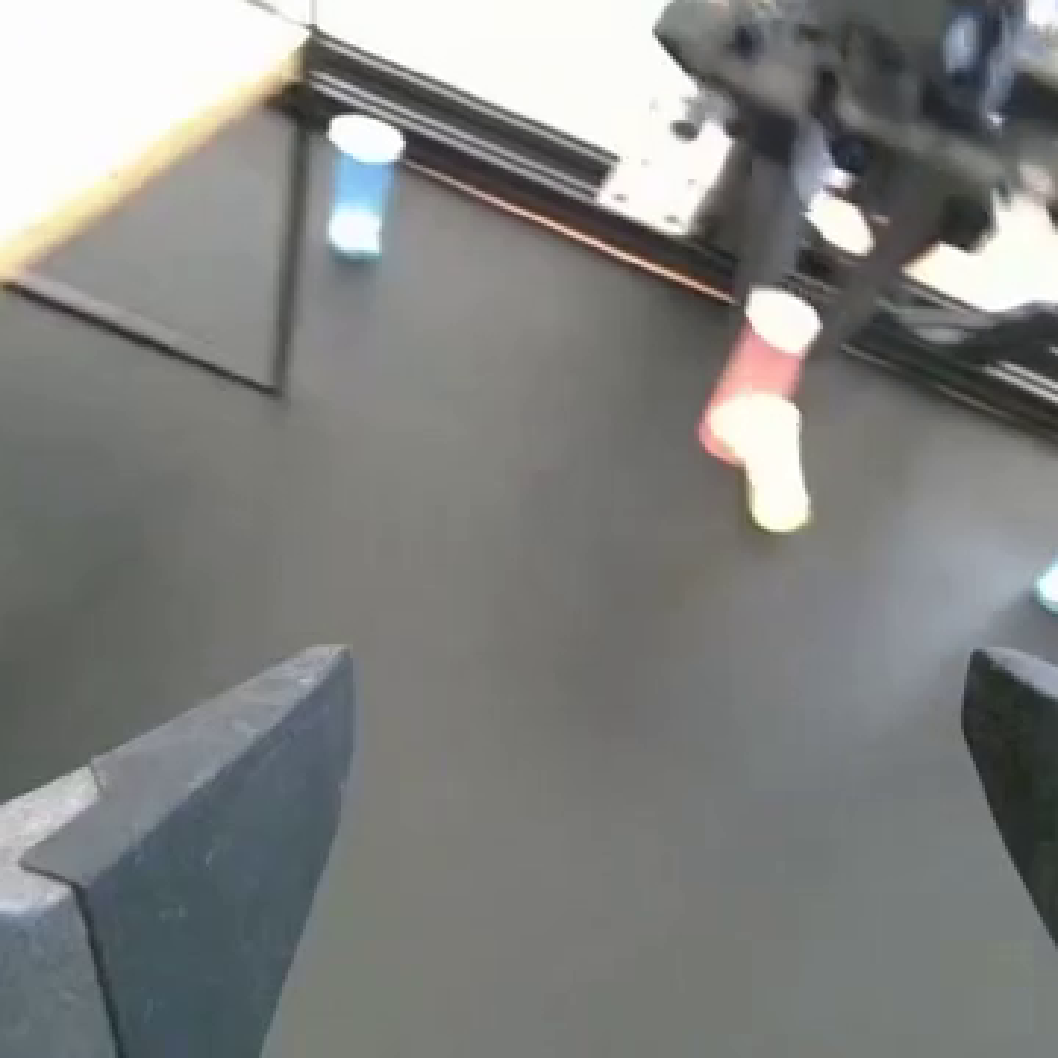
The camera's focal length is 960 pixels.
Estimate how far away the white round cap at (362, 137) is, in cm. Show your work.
Real span ≈ 3.2 cm
Opposite edges: (334, 123), (397, 155)
Apparent span = √((397 - 334)² + (155 - 123)²) = 71 px
Distance = focal length · real span / apparent span = 960 · 3.2 / 71 = 43.3 cm
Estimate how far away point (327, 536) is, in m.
0.36
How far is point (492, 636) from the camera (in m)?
0.35
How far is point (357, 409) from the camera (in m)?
0.41
